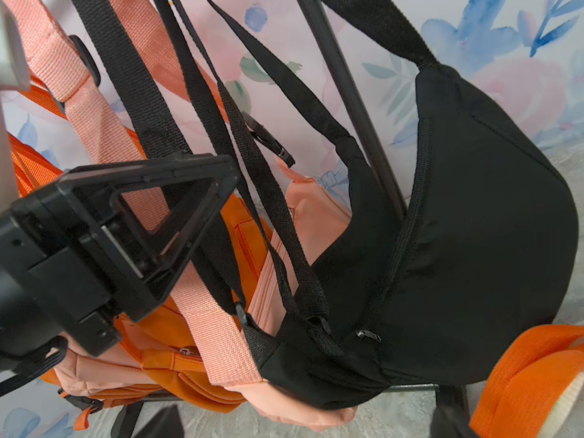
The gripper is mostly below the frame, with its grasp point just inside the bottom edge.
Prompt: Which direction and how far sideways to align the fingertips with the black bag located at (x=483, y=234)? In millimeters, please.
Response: Close to 155 millimetres right.

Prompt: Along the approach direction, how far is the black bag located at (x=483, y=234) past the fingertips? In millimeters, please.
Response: Looks like 204 millimetres.

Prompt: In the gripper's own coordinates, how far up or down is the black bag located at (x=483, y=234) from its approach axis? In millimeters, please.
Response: It's 36 millimetres down.

